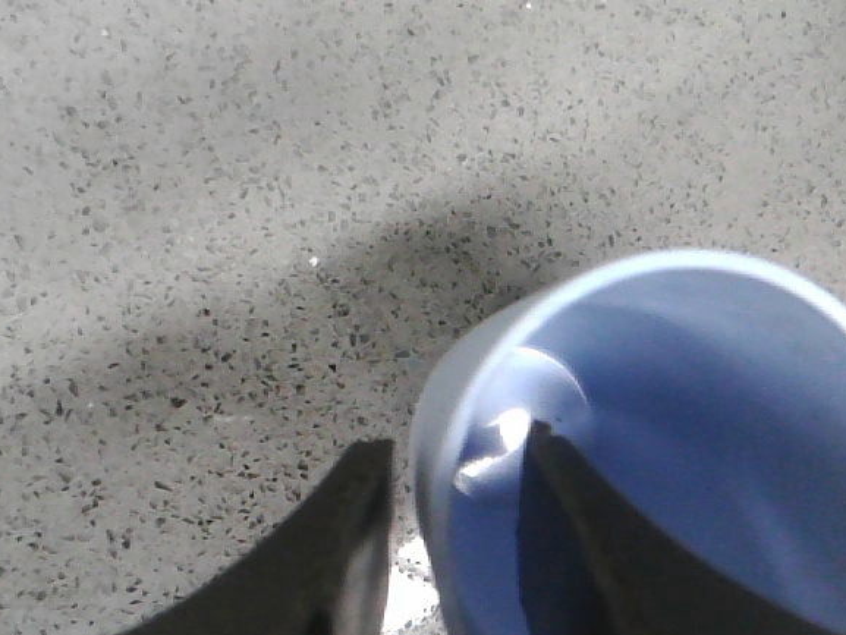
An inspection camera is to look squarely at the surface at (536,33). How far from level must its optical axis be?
90°
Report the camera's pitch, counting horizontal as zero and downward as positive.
79°
